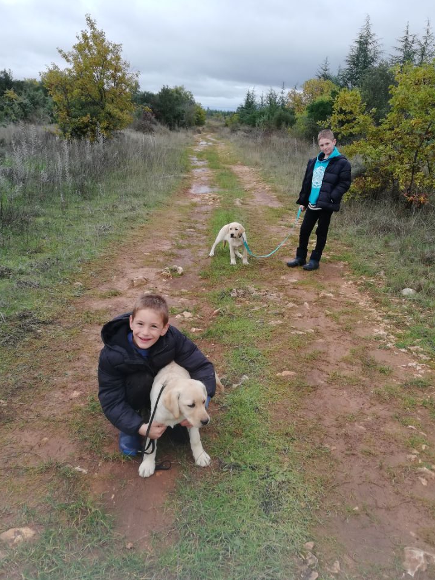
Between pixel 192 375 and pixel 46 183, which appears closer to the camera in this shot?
pixel 192 375

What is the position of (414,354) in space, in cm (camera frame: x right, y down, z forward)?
(200, 65, 372)

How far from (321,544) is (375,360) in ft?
6.63

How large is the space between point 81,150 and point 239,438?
10.8 m

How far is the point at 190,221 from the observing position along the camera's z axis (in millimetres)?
8613

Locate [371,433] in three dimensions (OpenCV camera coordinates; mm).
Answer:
(1168, 1090, 2775)

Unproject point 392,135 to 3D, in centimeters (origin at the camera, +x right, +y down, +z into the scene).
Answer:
(360, -319, 751)

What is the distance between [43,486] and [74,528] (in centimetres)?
40

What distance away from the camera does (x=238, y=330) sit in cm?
416

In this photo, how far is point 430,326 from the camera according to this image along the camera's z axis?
413 centimetres

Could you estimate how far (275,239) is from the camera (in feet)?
24.5

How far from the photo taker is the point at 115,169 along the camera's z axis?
37.4 ft

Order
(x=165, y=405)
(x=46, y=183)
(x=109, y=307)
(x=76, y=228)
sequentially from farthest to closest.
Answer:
(x=46, y=183), (x=76, y=228), (x=109, y=307), (x=165, y=405)

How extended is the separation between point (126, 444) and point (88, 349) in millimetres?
1450

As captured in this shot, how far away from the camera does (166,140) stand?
2116 cm

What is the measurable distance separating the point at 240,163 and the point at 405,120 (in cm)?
1144

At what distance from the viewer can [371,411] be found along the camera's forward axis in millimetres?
2998

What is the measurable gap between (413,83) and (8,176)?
8.75m

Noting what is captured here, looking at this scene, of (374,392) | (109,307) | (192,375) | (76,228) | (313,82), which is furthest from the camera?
(313,82)

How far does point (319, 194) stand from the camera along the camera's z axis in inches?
219

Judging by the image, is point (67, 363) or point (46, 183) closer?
point (67, 363)

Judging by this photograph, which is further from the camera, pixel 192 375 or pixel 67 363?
pixel 67 363

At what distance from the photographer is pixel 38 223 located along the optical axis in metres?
6.96
